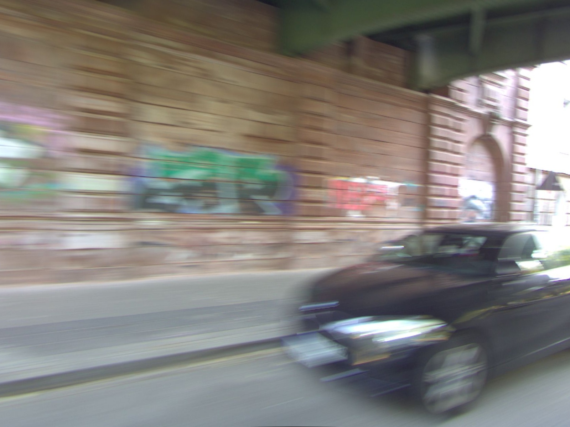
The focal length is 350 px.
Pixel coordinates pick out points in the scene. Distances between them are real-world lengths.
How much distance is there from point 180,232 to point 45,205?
6.95ft

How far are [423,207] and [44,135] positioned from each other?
864 centimetres

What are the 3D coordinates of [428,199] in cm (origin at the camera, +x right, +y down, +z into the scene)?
(396, -39, 958)

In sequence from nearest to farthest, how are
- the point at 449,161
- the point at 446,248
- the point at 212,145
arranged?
the point at 446,248 < the point at 212,145 < the point at 449,161

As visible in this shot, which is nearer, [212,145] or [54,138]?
[54,138]

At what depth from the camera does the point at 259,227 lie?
24.1 ft

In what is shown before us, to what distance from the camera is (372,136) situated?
871 cm

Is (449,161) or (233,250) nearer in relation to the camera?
(233,250)

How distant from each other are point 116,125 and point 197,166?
151 cm

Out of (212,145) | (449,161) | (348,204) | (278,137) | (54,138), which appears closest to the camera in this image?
(54,138)

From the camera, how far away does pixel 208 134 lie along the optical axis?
268 inches

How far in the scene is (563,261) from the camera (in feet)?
13.1

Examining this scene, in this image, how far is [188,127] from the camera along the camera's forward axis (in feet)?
22.0

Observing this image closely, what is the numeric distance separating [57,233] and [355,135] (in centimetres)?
637

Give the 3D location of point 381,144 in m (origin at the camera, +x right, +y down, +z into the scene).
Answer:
(2.47, -1.69, 8.87)

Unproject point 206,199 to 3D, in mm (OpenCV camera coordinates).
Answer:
(-1528, -263, 6901)

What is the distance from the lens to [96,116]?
5.90 m

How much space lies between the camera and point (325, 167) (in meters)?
7.98

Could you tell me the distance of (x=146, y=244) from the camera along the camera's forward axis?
6.35 m

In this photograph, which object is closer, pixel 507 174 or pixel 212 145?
pixel 212 145

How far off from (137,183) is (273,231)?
2776 millimetres

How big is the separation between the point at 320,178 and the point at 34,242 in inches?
210

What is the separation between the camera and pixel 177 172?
664cm
